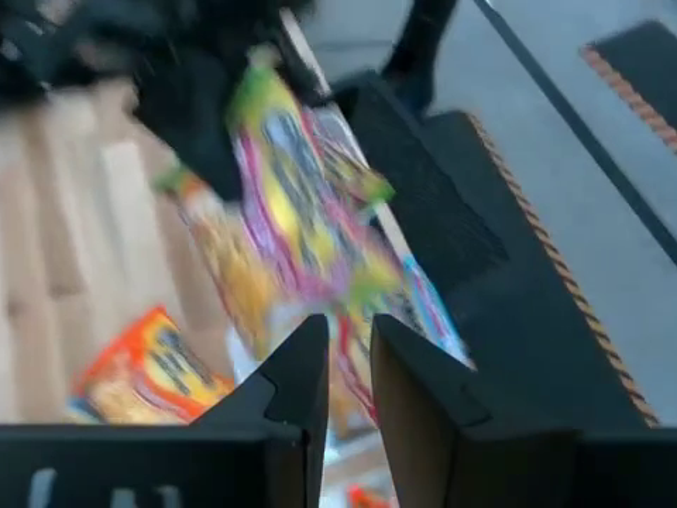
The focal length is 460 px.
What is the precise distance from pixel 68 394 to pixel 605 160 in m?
2.004

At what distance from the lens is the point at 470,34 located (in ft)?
6.770

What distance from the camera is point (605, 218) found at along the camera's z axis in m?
1.732

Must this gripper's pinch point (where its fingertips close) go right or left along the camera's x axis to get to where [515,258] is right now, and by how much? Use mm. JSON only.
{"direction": "right", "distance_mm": 339}

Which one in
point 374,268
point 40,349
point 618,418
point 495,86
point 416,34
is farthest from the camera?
point 495,86

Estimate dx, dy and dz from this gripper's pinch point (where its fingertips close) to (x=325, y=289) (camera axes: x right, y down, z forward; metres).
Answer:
(-0.012, 0.003, 0.170)

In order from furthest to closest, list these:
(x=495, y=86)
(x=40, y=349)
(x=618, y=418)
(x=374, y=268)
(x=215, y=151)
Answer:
1. (x=495, y=86)
2. (x=618, y=418)
3. (x=40, y=349)
4. (x=374, y=268)
5. (x=215, y=151)

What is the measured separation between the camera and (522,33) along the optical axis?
2114 millimetres

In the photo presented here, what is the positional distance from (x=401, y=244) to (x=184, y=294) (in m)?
0.259

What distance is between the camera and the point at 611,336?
1.524m

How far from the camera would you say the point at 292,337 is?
0.090m

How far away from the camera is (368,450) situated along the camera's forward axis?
41.5cm

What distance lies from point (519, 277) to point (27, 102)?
2.809ft

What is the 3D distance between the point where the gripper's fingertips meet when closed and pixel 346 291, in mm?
176

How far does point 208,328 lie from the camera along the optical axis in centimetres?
48.9

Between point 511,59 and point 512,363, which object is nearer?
point 512,363

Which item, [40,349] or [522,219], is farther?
[522,219]

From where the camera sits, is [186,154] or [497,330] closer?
[186,154]

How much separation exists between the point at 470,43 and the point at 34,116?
1.915 meters

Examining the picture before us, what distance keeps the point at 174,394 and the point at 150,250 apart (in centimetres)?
18.1

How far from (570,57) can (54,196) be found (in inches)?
87.80

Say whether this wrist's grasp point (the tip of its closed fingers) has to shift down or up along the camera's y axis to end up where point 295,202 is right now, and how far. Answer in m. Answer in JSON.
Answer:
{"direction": "up", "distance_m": 0.050}

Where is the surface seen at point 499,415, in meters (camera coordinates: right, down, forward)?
(0.022, 0.022, 0.063)

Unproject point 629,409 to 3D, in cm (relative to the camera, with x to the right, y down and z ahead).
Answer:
(85.9, 46.2, 139.4)

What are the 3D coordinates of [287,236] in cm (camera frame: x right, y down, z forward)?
(-3.1, -1.1, 27.4)

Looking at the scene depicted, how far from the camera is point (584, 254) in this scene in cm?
164.8

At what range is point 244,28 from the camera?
27.3 cm
